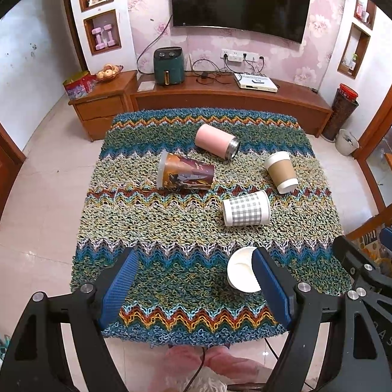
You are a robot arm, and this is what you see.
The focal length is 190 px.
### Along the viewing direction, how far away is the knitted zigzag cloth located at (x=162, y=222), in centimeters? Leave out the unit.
38.7

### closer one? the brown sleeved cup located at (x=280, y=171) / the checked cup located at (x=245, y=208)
checked cup

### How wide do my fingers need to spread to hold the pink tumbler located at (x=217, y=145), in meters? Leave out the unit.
0.066

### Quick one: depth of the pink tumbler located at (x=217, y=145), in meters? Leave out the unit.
0.428

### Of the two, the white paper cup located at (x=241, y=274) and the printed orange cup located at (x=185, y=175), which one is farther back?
printed orange cup

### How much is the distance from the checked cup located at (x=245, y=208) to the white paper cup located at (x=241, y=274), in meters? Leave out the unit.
0.123

